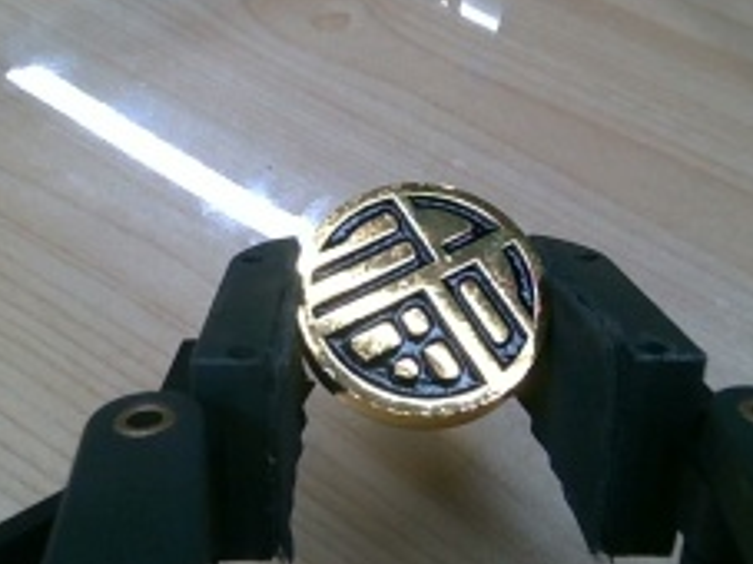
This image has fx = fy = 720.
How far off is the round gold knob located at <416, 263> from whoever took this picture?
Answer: About 9 centimetres.
